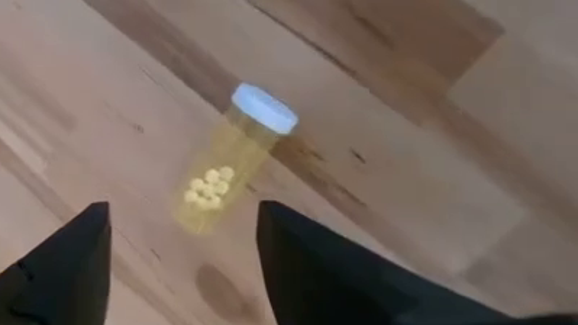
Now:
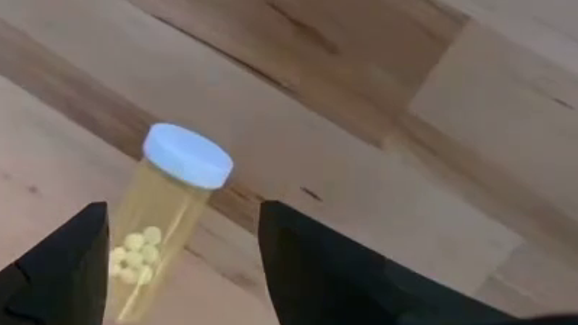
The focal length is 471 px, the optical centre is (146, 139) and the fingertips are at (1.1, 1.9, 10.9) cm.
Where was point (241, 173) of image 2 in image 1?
[302, 132]
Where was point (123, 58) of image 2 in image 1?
[223, 33]
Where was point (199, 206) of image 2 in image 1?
[264, 154]
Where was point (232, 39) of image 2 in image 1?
[309, 28]
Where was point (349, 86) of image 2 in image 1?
[399, 73]
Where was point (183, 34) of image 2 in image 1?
[272, 19]
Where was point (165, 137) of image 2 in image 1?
[247, 94]
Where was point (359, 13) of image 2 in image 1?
[414, 17]
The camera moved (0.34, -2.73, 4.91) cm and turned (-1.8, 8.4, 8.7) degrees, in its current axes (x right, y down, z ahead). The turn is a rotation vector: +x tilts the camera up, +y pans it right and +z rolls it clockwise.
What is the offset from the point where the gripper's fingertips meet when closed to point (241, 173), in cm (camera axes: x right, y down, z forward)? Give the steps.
Same point in image 1: (302, 132)
Lens distortion: small
Corrected for the turn = (302, 132) rotated by (1.8, -8.4, -8.7) degrees = (225, 100)
Parallax in y = 100 - 173 = -73 px
Pixels from centre = 100 - 139 = -39 px
Depth = (focal length * move down - pixels from centre * move ahead) / parallax = (471 * (-2.73) - (-39) * 4.91) / (-73) = (-1285.83 - (-191.49)) / (-73) = -1094.34 / (-73) = 15.0 cm
Right of the camera = (x - centre x) * depth / focal length = (241 - 146) * 15.0 / 471 = 3.0 cm
Down from the camera = (y - centre y) * depth / focal length = (173 - 139) * 15.0 / 471 = 1.1 cm
Offset = (right, down, depth) - fingertips = (3.0, 1.1, 15.0) - (1.1, 1.9, 10.9) = (1.9, -0.8, 4.1) cm
Would the fingertips close on that exact spot? no
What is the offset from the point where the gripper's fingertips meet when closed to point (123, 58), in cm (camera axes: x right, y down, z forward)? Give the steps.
Same point in image 1: (223, 33)
Lens distortion: small
Corrected for the turn = (223, 33) rotated by (1.8, -8.4, -8.7) degrees = (136, 13)
Parallax in y = 13 - 58 = -45 px
Pixels from centre = 13 - 139 = -126 px
Depth = (focal length * move down - pixels from centre * move ahead) / parallax = (471 * (-2.73) - (-126) * 4.91) / (-45) = (-1285.83 - (-618.66)) / (-45) = -667.17 / (-45) = 14.8 cm
Right of the camera = (x - centre x) * depth / focal length = (123 - 146) * 14.8 / 471 = -0.7 cm
Down from the camera = (y - centre y) * depth / focal length = (58 - 139) * 14.8 / 471 = -2.5 cm
Offset = (right, down, depth) - fingertips = (-0.7, -2.5, 14.8) - (1.1, 1.9, 10.9) = (-1.8, -4.4, 3.9) cm
Would the fingertips close on that exact spot? no
